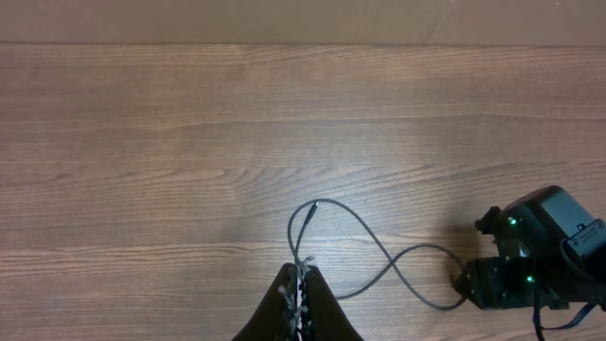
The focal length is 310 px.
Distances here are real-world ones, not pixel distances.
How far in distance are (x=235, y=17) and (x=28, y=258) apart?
0.515 metres

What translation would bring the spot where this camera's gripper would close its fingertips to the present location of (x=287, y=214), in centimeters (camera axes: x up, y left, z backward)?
(-4.0, 2.8, -42.5)

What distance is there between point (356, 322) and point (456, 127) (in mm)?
400

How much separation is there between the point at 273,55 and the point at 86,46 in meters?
0.355

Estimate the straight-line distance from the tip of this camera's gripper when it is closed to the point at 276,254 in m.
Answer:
0.421

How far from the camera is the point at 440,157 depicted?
0.570 metres

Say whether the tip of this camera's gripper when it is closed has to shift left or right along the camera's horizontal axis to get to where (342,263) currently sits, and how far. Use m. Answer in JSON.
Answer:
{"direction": "right", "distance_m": 0.063}

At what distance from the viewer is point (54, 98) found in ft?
1.801

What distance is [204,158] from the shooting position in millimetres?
538

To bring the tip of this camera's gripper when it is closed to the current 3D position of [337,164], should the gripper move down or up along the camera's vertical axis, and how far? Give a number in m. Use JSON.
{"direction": "up", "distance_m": 0.046}

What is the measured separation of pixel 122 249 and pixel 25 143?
25.9 cm

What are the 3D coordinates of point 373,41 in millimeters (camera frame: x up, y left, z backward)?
(263, -140, -621)

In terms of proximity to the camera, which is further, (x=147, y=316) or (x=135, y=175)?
(x=135, y=175)

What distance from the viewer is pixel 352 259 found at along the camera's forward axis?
20.01 inches

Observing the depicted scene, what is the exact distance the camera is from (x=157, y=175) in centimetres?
52.3

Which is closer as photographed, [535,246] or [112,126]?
[535,246]

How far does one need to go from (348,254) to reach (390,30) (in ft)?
1.408

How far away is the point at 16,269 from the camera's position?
468 millimetres

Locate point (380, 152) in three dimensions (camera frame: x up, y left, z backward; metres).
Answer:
(0.035, -0.138, -0.565)

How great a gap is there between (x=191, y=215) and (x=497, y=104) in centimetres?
61.7

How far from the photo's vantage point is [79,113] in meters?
0.545

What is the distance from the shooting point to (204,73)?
58.3 cm

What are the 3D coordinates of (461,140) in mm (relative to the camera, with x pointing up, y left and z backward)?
(58, -298, -582)

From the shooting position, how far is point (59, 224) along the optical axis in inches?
19.30

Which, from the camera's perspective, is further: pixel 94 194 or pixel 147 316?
pixel 94 194

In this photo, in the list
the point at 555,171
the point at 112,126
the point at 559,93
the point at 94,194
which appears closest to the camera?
the point at 94,194

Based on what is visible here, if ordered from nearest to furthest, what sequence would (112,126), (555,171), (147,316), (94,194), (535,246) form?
(535,246), (147,316), (94,194), (112,126), (555,171)
